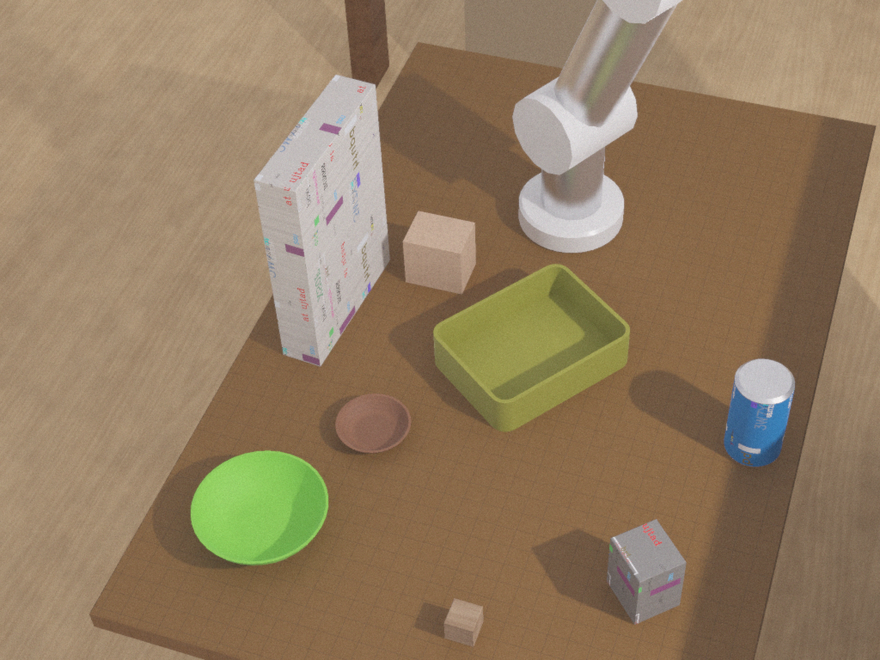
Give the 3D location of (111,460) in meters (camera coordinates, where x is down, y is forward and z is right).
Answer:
(0.222, 2.536, -0.561)

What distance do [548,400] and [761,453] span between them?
0.840 feet

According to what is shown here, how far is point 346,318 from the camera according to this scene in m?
1.881

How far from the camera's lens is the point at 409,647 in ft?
5.168

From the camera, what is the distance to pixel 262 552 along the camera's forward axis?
1658 millimetres

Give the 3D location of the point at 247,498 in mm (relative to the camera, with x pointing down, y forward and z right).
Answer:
(193, 1708, -222)

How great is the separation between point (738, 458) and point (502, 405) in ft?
0.915

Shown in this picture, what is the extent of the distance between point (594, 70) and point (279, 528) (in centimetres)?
64.0

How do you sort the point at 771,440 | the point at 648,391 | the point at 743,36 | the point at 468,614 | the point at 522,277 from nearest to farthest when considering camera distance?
the point at 468,614 < the point at 771,440 < the point at 648,391 < the point at 522,277 < the point at 743,36

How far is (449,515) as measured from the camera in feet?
5.539

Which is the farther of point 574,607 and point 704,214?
point 704,214

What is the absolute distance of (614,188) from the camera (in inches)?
78.57

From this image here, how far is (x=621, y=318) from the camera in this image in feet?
5.941

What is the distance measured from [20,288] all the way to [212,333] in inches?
15.81

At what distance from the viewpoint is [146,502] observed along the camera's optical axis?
2474 millimetres

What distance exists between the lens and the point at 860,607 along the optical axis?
7.521 feet

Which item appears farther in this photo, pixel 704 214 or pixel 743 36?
pixel 743 36
